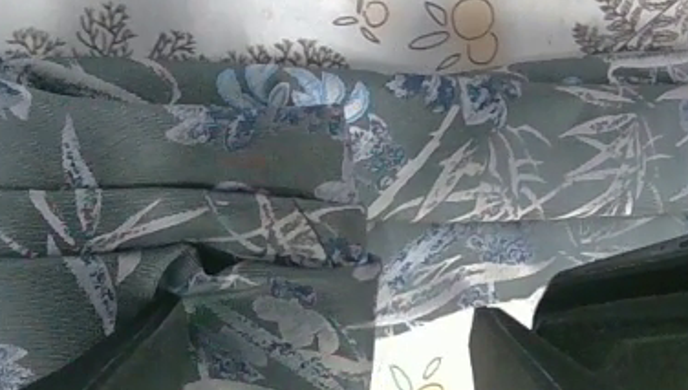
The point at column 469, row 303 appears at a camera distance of 0.19 metres.
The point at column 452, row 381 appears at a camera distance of 0.21 metres.
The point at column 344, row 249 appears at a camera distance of 0.14 metres.
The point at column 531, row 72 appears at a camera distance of 0.19 metres.
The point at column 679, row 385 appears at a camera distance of 0.12 metres.
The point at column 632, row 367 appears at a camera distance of 0.12 metres.
